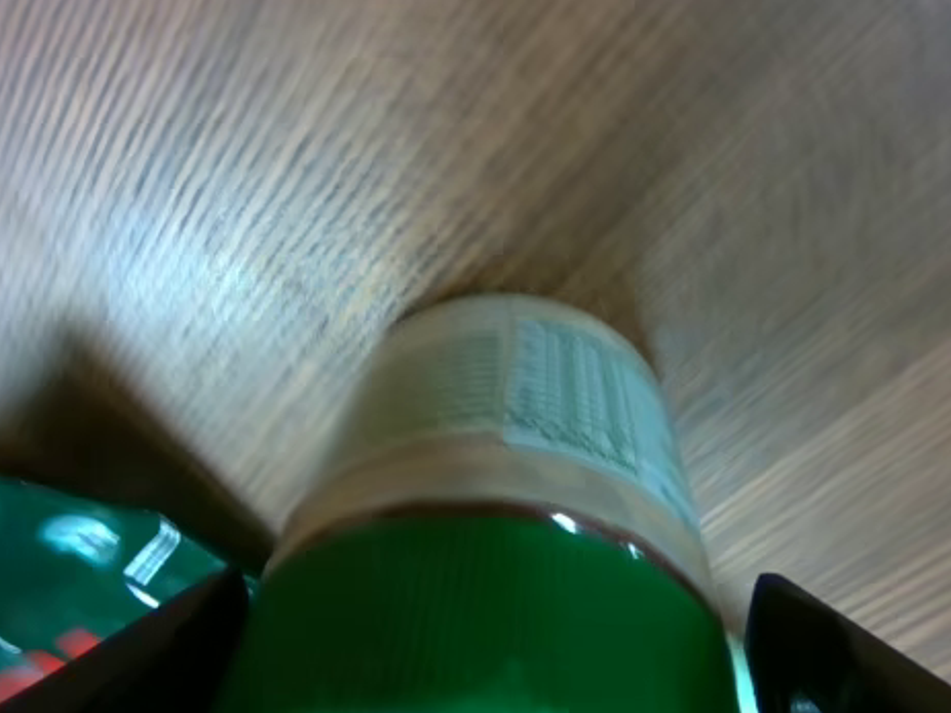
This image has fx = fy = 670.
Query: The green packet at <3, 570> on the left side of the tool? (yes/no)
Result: Yes
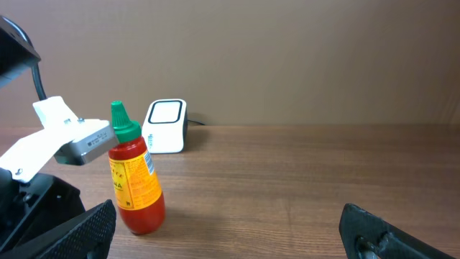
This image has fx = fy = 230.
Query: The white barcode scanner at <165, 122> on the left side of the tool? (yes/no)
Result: Yes
